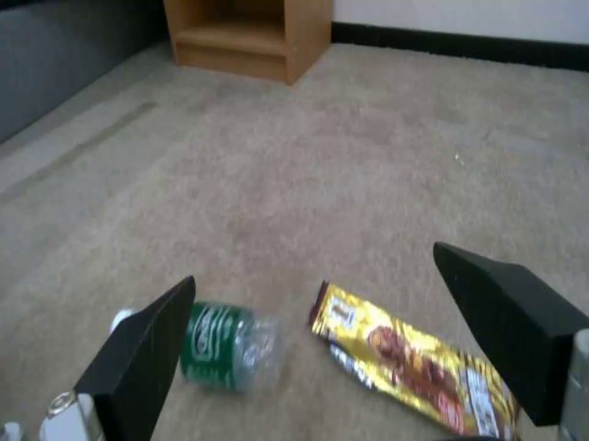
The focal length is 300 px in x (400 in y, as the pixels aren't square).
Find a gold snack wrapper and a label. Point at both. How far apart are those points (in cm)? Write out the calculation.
Gold snack wrapper: at (453, 386), depth ~ 27.4 cm
Label: at (213, 323), depth ~ 26.7 cm
Difference across the image ~ 22.2 cm
Depth difference = 27.4 - 26.7 = 0.7 cm
Straight-line distance = sqrt(difference across the image**2 + depth difference**2) = sqrt(22.2**2 + 0.7**2) = 22.2 cm
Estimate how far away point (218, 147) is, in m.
0.59
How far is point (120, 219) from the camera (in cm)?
46.2
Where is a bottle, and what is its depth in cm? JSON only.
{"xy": [234, 346], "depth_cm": 25.8}
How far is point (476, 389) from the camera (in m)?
0.27
